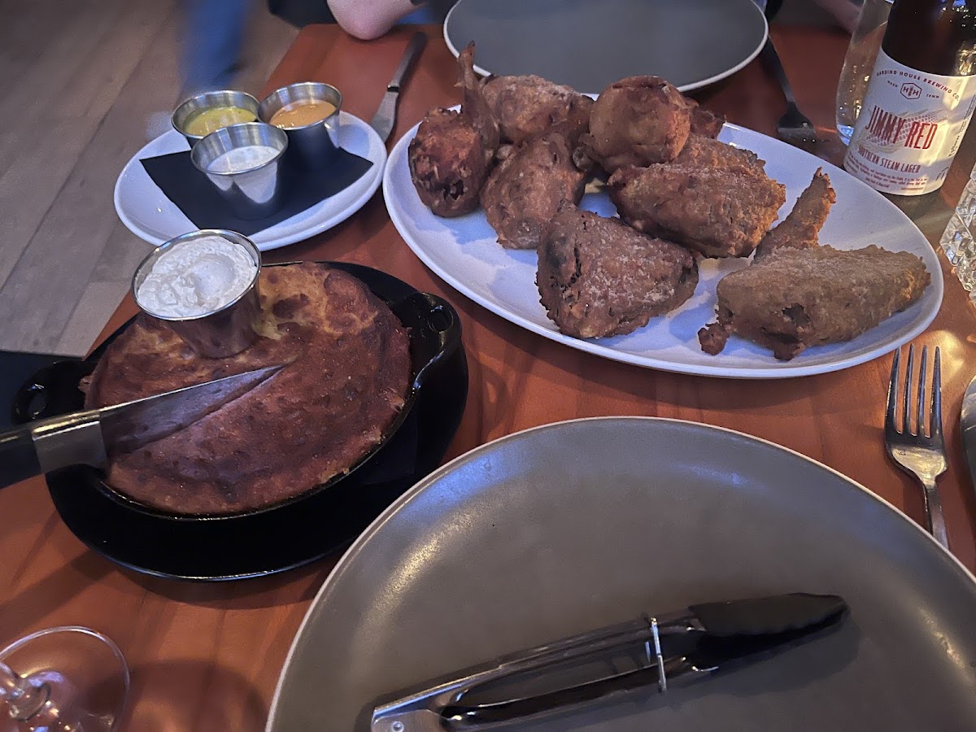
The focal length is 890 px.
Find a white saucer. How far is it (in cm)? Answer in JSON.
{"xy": [292, 229], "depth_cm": 54.6}
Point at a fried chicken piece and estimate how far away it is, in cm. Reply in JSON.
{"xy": [813, 298], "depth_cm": 42.2}
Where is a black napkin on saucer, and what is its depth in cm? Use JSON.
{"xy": [220, 211], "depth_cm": 56.2}
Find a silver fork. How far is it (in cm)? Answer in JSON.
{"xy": [919, 443], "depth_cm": 40.3}
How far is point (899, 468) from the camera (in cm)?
40.1
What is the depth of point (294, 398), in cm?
39.3
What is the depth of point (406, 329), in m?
0.424
